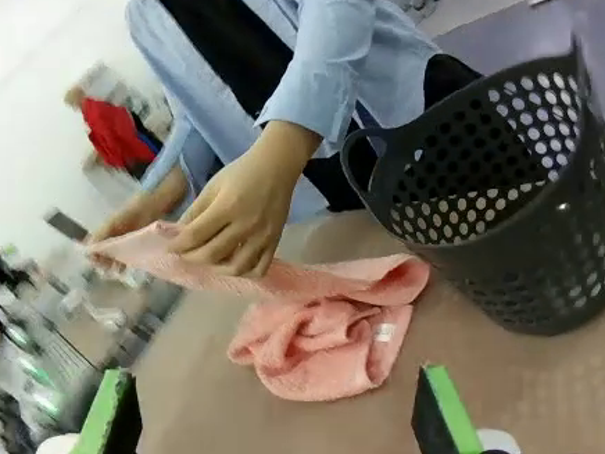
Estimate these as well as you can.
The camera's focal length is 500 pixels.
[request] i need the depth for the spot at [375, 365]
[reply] around 63.6 centimetres
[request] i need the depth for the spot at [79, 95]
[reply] around 353.8 centimetres
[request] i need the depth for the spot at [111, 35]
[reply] around 401.8 centimetres
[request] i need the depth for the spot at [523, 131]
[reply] around 53.6 centimetres
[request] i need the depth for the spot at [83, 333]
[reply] around 222.0 centimetres
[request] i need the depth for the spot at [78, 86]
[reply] around 362.2 centimetres
